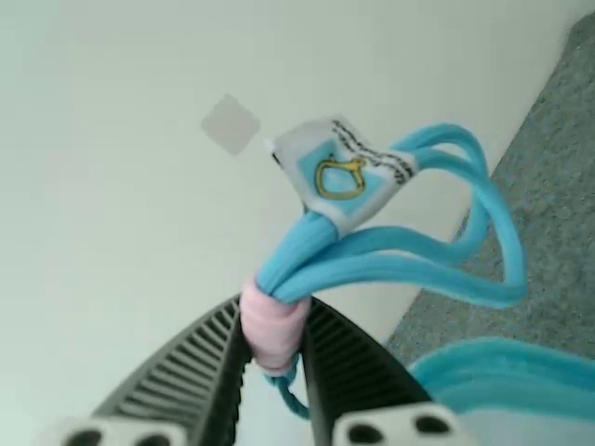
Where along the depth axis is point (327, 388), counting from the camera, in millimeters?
88
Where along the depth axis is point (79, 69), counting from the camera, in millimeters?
469
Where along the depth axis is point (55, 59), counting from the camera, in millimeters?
462
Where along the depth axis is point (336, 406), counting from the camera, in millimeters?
83
